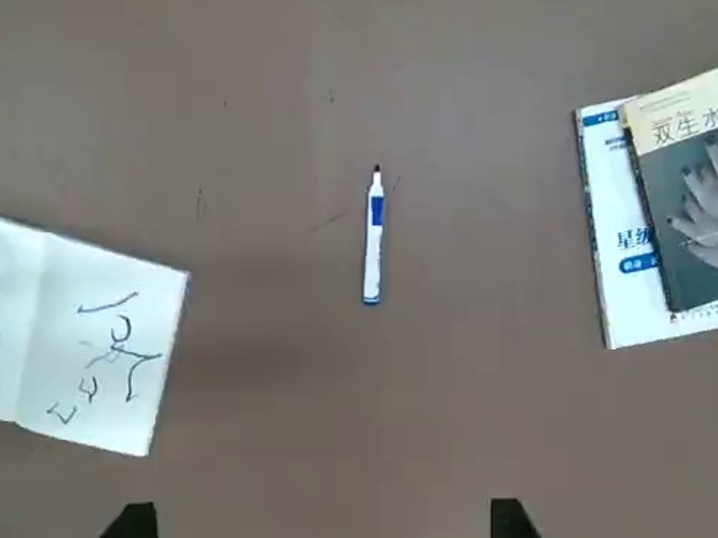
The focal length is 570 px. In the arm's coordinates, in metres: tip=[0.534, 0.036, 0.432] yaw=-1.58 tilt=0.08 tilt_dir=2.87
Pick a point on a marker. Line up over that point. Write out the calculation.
Marker: at (372, 237)
Spot straight below the gripper: (362, 277)
Gap right in the image ≈ 0.011 m
Gap up in the image ≈ 0.040 m
Image right, in the arm's axes = (cos(yaw), sin(yaw)) = (cos(-1.58), sin(-1.58)) = (-0.009, -1.000)
Image up, in the arm's axes = (-sin(yaw), cos(yaw)) = (1.000, -0.009)
Move = gap right * image right + gap up * image up = 0.011 * (-0.009, -1.000) + 0.040 * (1.000, -0.009) = (0.040, -0.011) m
New position = tip + move = (0.534, 0.036) + (0.040, -0.011) = (0.574, 0.025) m
Distance to move = sqrt(0.040^2 + (-0.011)^2) = 0.041 m
Already lined up (within 0.02 m)? 0.041 >= 0.02, so no
